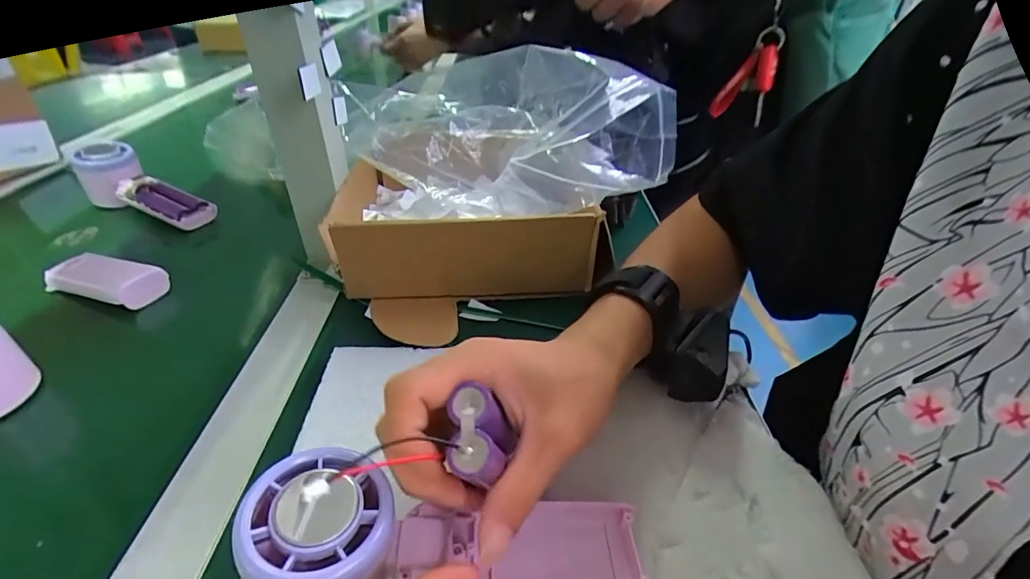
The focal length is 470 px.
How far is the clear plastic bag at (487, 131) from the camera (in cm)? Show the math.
Edges: (346, 147), (675, 111)
Physical size ≈ 31.6 cm
Size in pixels = √((675 − 346)² + (147 − 111)²) = 331 px
Depth = focal length × physical size ÷ size in pixels = 470 × 31.6 ÷ 331 = 44.9 cm
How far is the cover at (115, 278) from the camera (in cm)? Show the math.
Edges: (49, 268), (167, 293)
Physical size ≈ 10.1 cm
Size in pixels = √((167 − 49)² + (293 − 268)²) = 121 px
Depth = focal length × physical size ÷ size in pixels = 470 × 10.1 ÷ 121 = 39.2 cm
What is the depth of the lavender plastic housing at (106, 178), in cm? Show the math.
Edges: (73, 171), (143, 172)
Physical size ≈ 7.6 cm
Size in pixels = √((143 − 73)² + (172 − 171)²) = 70 px
Depth = focal length × physical size ÷ size in pixels = 470 × 7.6 ÷ 70 = 51.0 cm
